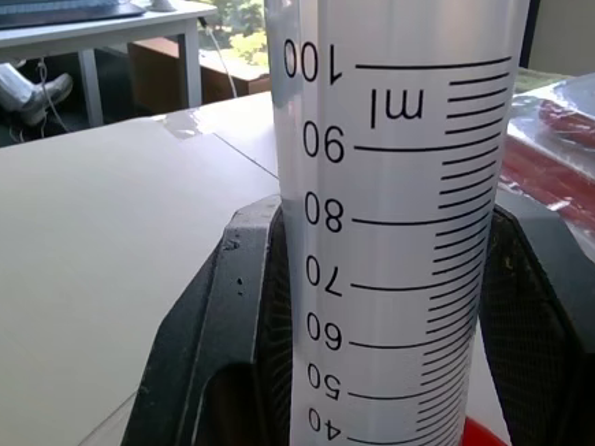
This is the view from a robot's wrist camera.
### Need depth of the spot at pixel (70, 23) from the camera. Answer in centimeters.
99.8cm or so.

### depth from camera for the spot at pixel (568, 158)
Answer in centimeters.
Roughly 34.2cm.

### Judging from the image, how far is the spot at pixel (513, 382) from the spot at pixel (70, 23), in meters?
Roughly 1.103m in a straight line.

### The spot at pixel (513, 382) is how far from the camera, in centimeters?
Close to 7.6cm.

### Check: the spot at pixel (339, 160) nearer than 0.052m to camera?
No.

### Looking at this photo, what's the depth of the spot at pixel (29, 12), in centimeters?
Close to 103.2cm.

